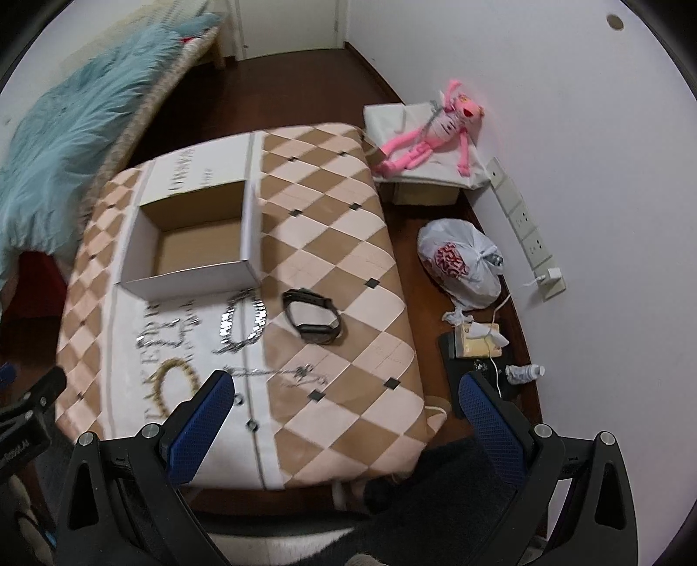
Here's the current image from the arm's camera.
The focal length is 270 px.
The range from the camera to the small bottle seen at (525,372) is 610 mm.
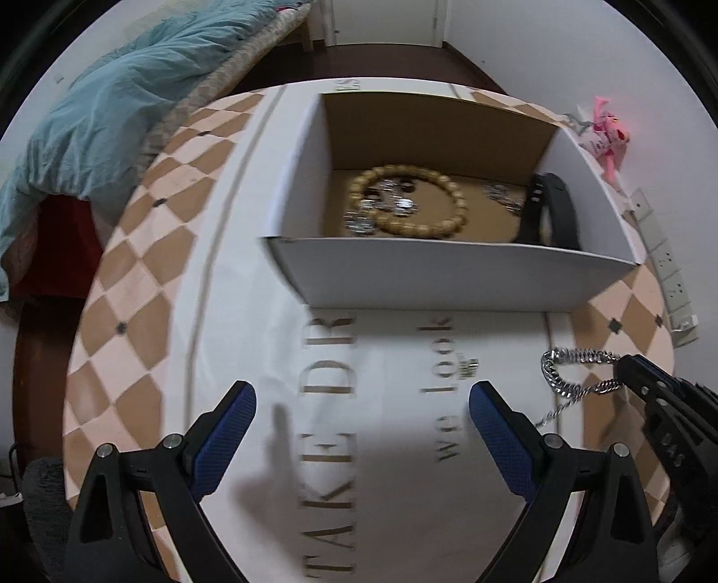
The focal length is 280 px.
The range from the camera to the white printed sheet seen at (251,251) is 172 mm.
